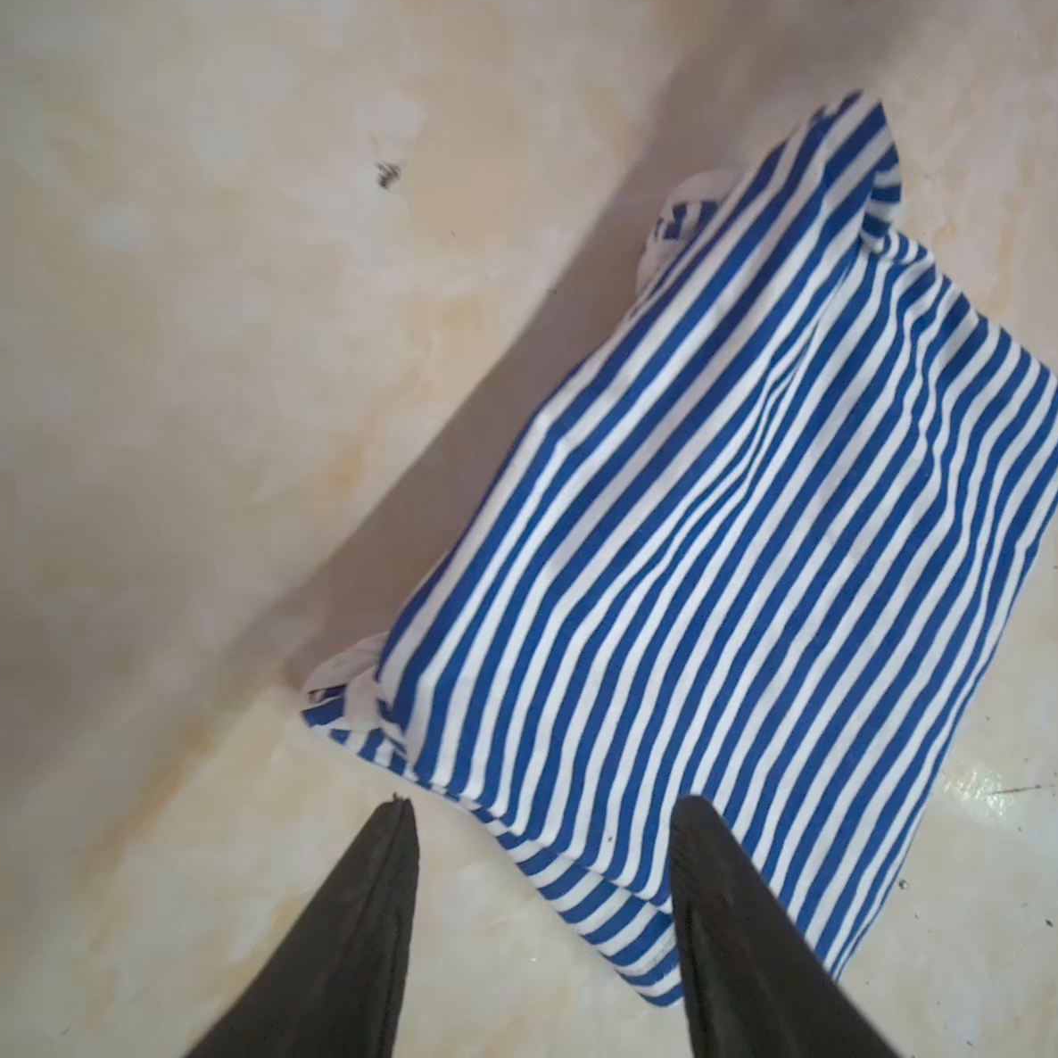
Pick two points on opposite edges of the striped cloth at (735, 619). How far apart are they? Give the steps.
Actual size ≈ 23.9 cm
Endpoints: (532, 882), (974, 312)
Apparent size = √((974 - 532)² + (882 - 312)²) = 721 px
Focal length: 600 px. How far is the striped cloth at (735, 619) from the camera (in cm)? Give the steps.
Distance = focal length · actual size / apparent size = 600 · 23.9 / 721 = 19.9 cm
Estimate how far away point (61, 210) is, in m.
0.165
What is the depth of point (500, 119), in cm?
19.8
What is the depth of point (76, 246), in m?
0.165
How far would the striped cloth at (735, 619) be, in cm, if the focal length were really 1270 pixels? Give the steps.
Distance = focal length · actual size / apparent size = 1270 · 23.9 / 721 = 42.1 cm
